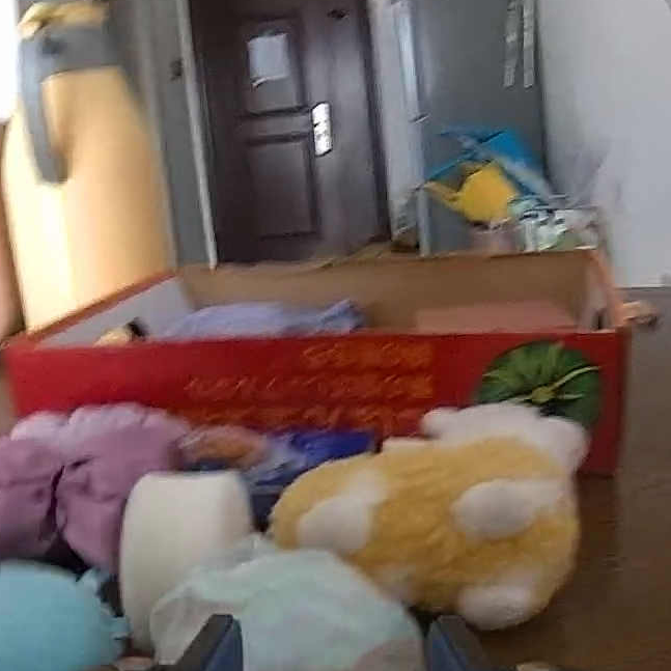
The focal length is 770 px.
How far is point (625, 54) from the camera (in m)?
1.621
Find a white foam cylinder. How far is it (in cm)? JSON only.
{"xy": [179, 519], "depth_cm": 23.7}
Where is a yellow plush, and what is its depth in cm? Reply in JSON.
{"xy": [463, 519], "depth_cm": 23.2}
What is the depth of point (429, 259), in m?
0.555
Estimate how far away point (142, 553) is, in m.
0.231
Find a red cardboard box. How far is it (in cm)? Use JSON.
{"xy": [375, 379], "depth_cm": 35.6}
